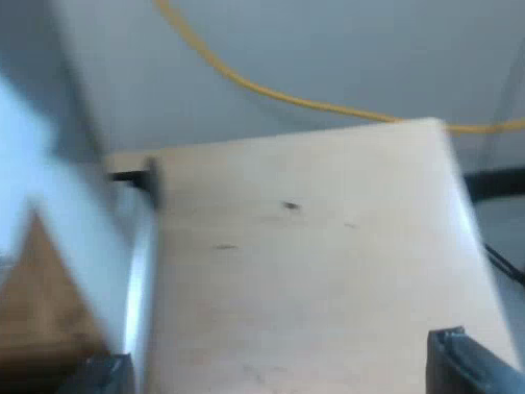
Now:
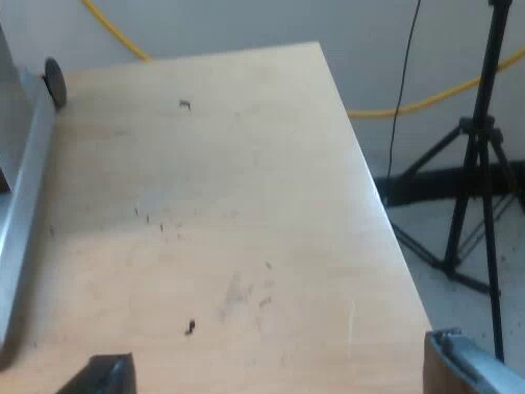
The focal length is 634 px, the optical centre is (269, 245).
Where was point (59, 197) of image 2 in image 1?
[164, 339]
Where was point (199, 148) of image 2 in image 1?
[311, 276]
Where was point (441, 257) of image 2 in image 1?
[519, 268]
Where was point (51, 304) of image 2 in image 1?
out of view
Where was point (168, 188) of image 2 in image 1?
[280, 334]
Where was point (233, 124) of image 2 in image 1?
[347, 242]
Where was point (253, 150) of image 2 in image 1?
[372, 284]
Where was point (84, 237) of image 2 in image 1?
out of view
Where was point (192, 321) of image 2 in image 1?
out of view
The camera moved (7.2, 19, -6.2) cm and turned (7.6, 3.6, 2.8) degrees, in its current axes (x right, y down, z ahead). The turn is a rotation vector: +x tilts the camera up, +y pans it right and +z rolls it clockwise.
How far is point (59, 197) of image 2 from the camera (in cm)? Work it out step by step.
In image 1: (164, 339)
Lens distortion: small
Without the rotation = (164, 339) rotated by (-7.6, -3.6, -2.8) degrees = (126, 435)
Shift in y = 435 − 197 = 238 px
Pixels from centre = 435 − 245 = 190 px
Depth = (focal length × move down − pixels from centre × move ahead) / shift = (634 × 19 − 190 × (-6.2)) / 238 = (12046 − (-1178)) / 238 = 13224 / 238 = 55.6 cm
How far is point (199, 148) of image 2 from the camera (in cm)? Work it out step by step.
In image 1: (311, 276)
Lens distortion: small
Without the rotation = (311, 276) rotated by (-7.6, -3.6, -2.8) degrees = (275, 360)
Shift in y = 360 − 148 = 212 px
Pixels from centre = 360 − 245 = 115 px
Depth = (focal length × move down − pixels from centre × move ahead) / shift = (634 × 19 − 115 × (-6.2)) / 212 = (12046 − (-713)) / 212 = 12759 / 212 = 60.2 cm
